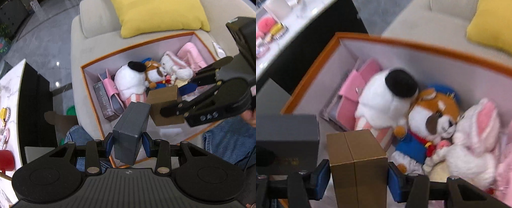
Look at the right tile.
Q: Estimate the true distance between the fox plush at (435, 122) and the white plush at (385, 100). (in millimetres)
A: approximately 63 mm
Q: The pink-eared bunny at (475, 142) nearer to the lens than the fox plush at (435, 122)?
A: yes
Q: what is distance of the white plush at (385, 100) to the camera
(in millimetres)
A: approximately 221 mm
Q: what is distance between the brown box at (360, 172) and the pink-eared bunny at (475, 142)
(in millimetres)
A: approximately 107 mm
